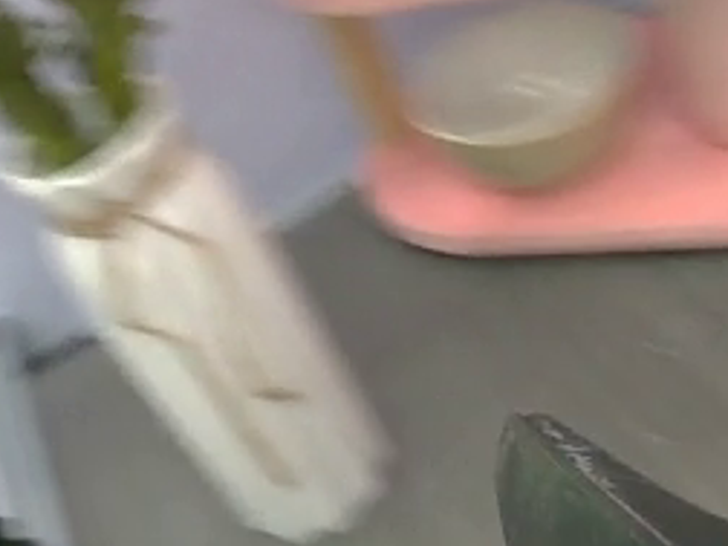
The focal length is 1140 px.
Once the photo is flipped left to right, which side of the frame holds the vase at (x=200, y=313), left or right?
Right.
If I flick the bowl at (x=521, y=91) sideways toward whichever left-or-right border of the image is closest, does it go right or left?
Right.
